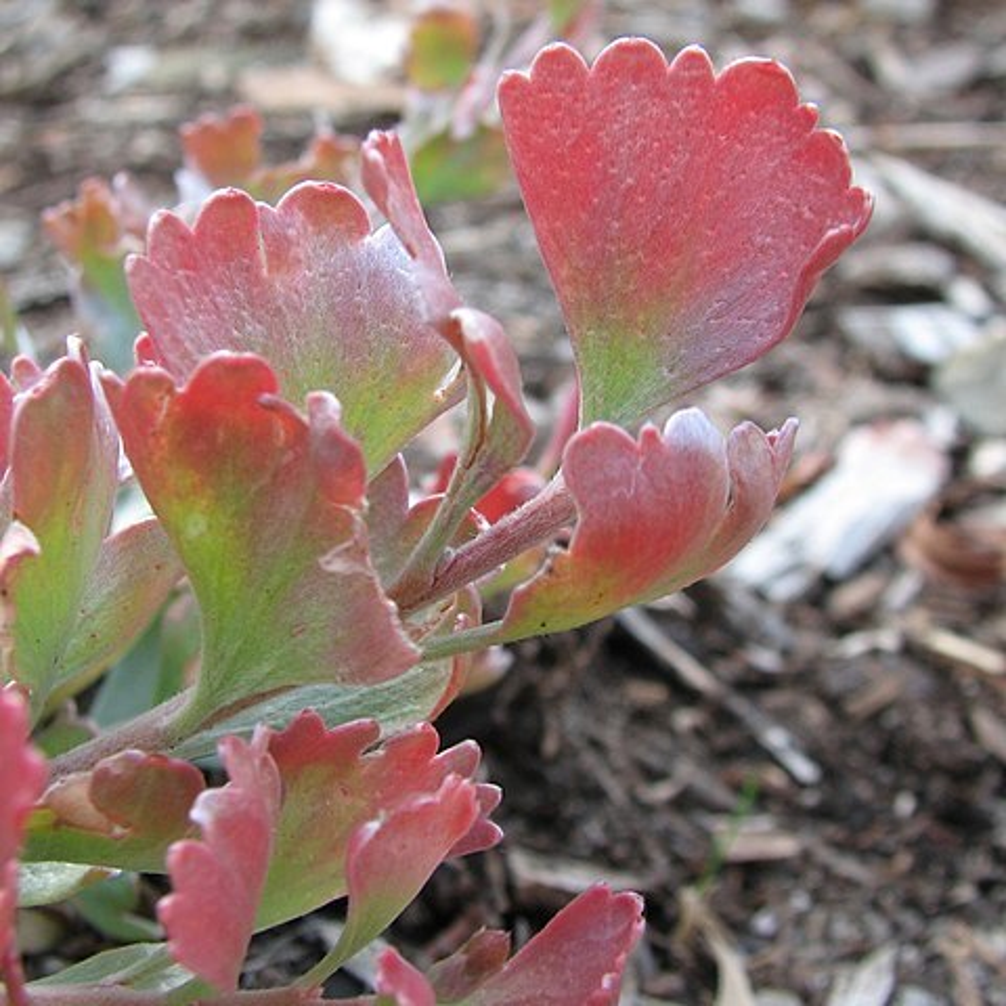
Question: Compute the depth of the wedge-shaped leaf near (472,346) in camera coordinates. Measure in centimetres. Just the number.
Answer: 17.5

Question: How far into the scene is the wood chip near (845,510), counting from the camera in centimetres? Just the number.
Answer: 38.3

Question: How far apart, point to point, are the plant stem near (499,543) and the red leaf near (675,212) in centimetres? Just the number.
Answer: 2.9

Question: Please tell me whether the plant stem near (499,543) or the twig near (722,696) is farther from the camera.
Answer: twig

Question: Give the 3D distance separating the wedge-shaped leaf near (472,346) and the green leaf near (263,529). Measure in centimetres. Just the number.
Answer: 2.3

Question: Estimate the camera's range to the red leaf near (675,212). Measure in centimetres. Just the number.
Answer: 19.8

